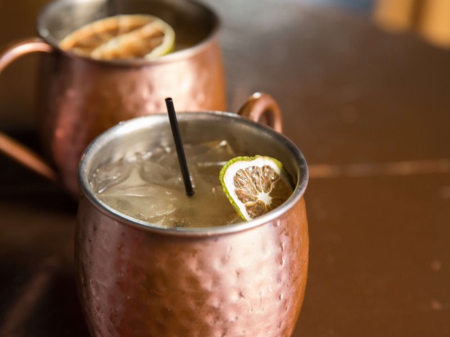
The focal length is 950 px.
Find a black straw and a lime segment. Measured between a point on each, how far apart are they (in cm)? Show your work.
Black straw: at (179, 146), depth ≈ 34.2 cm
Lime segment: at (121, 38), depth ≈ 44.3 cm
Difference in the image plane ≈ 6.1 cm
Depth difference = 44.3 − 34.2 = 10.1 cm
Total distance = √(difference in the image plane² + depth difference²) = √(6.1² + 10.1²) = 11.8 cm
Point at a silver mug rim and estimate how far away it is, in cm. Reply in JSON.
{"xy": [190, 231], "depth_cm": 29.8}
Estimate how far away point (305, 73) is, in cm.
56.6
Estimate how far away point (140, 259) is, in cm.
30.5
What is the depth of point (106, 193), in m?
0.352
